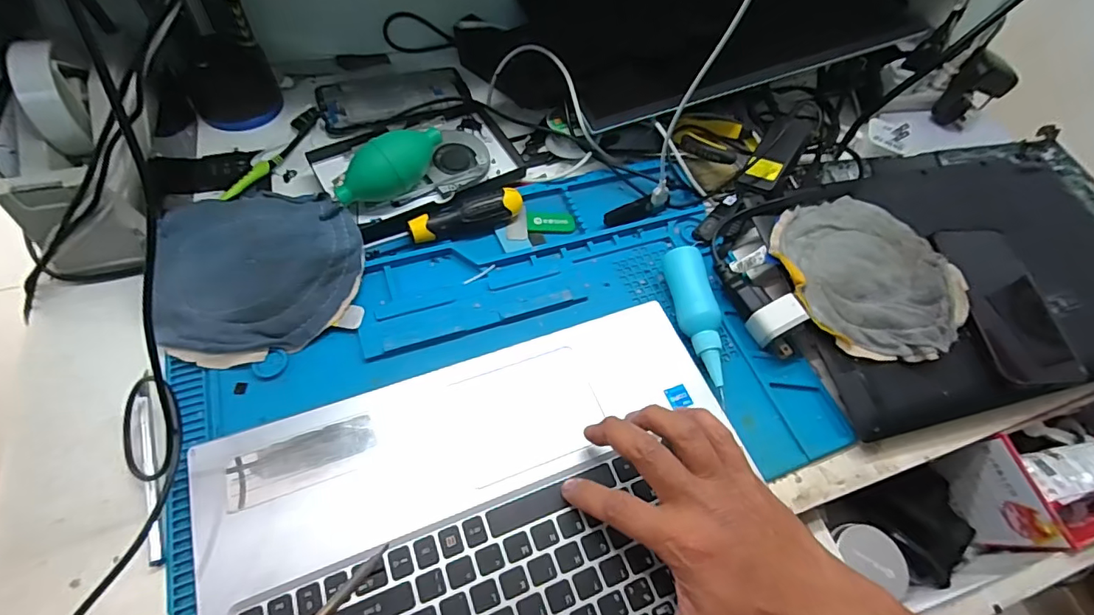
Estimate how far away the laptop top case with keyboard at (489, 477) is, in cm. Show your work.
Edge pixels: (199, 613), (725, 419)
Real size ≈ 37.0 cm
Apparent size = √((725 − 199)² + (613 − 419)²) = 561 px
Focal length ≈ 490 px
Distance = focal length × real size ÷ apparent size = 490 × 37.0 ÷ 561 = 32.3 cm
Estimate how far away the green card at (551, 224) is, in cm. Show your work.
Edge pixels: (527, 222), (576, 223)
Real size ≈ 4.7 cm
Apparent size = √((576 − 527)² + (223 − 222)²) = 49 px
Distance = focal length × real size ÷ apparent size = 490 × 4.7 ÷ 49 = 47.0 cm
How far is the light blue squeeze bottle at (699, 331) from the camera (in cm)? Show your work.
Edge pixels: (669, 251), (724, 408)
Real size ≈ 14.0 cm
Apparent size = √((724 − 669)² + (408 − 251)²) = 166 px
Distance = focal length × real size ÷ apparent size = 490 × 14.0 ÷ 166 = 41.3 cm
